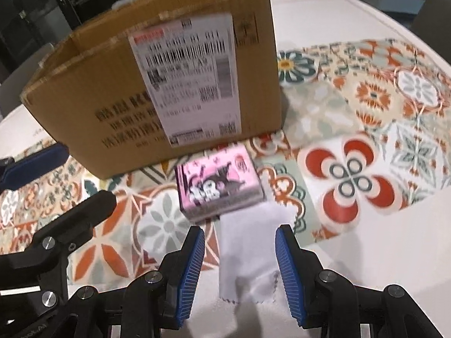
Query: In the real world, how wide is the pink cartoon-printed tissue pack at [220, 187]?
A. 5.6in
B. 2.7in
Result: B. 2.7in
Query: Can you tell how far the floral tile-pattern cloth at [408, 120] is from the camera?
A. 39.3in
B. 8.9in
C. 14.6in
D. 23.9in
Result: B. 8.9in
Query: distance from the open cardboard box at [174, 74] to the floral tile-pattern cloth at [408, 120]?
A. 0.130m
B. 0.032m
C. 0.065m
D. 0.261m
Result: D. 0.261m
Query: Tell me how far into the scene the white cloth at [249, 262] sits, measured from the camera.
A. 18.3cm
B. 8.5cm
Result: A. 18.3cm
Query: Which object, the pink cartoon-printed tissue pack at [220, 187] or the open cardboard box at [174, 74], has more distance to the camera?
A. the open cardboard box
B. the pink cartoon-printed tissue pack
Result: B. the pink cartoon-printed tissue pack
